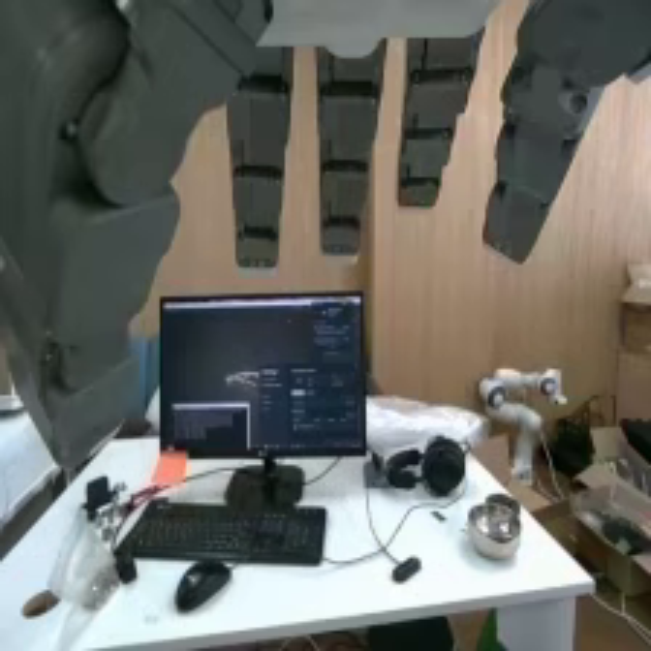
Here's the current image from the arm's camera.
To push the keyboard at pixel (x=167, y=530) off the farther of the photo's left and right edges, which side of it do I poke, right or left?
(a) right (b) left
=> (b) left
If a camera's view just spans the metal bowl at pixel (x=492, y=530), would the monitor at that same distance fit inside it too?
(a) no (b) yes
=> (a) no
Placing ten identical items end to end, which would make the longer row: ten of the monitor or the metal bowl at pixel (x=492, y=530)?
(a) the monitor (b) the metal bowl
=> (a) the monitor
